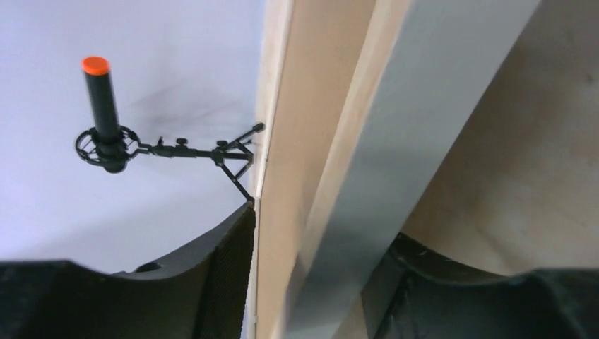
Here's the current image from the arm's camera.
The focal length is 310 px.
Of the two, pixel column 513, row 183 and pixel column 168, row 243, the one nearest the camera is pixel column 513, row 183.
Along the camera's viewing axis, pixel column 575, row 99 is 102 mm out.
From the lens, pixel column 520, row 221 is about 119 mm away.
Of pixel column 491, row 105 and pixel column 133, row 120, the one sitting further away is pixel column 133, row 120.
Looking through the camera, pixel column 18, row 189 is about 621 mm away.
